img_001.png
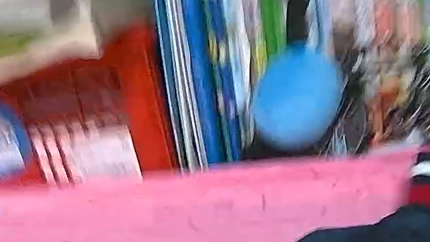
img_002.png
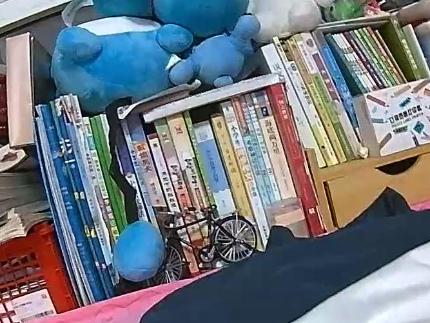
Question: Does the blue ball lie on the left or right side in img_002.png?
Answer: left

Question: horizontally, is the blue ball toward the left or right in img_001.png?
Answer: right

